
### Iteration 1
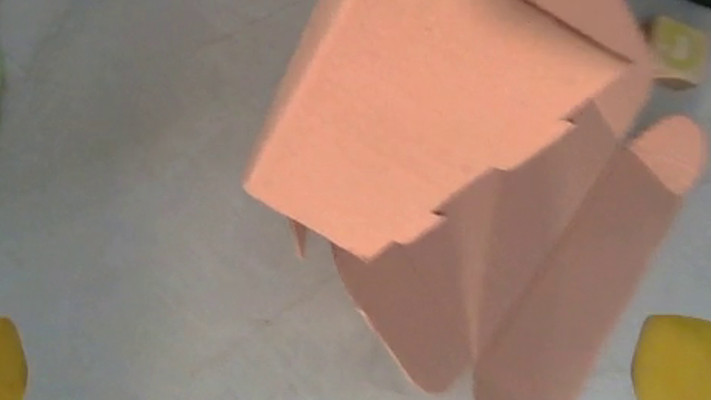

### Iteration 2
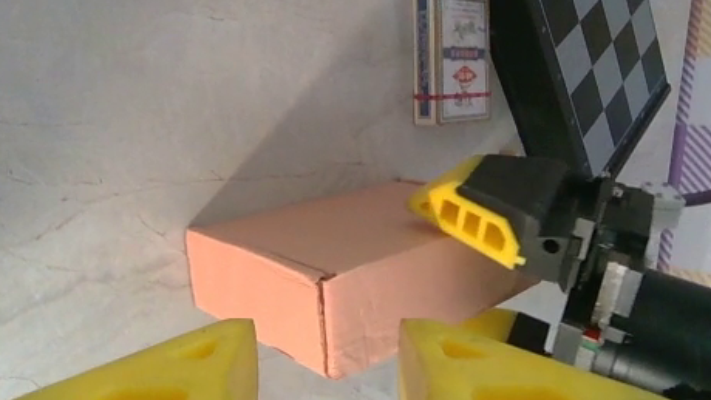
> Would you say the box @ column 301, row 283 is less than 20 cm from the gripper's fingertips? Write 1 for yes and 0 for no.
1
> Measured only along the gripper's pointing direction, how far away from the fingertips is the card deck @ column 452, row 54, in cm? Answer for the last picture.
Around 30.3 cm to go.
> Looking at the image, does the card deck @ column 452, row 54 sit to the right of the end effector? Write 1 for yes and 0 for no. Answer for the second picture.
1
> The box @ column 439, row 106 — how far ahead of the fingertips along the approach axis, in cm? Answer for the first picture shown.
I'd say 2.5 cm.
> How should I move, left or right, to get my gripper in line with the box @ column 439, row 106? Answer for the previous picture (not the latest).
Right!
